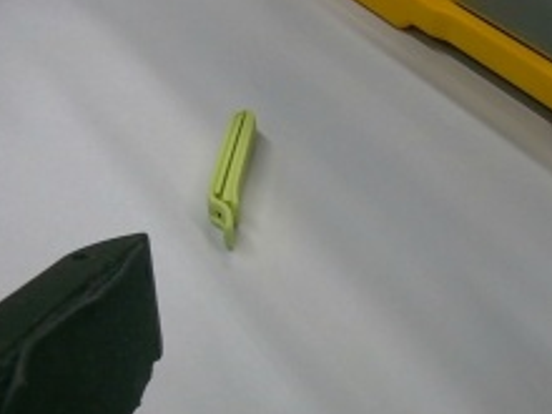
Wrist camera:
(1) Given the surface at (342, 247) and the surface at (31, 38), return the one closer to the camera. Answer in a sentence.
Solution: The surface at (342, 247) is closest.
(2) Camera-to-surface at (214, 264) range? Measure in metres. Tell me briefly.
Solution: Somewhere near 0.195 m.
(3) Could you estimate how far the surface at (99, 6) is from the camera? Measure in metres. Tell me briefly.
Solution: Somewhere near 0.317 m.
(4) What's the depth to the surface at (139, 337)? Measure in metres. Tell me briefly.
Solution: About 0.085 m.
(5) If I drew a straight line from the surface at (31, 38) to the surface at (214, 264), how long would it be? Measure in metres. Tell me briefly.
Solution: 0.169 m or so.
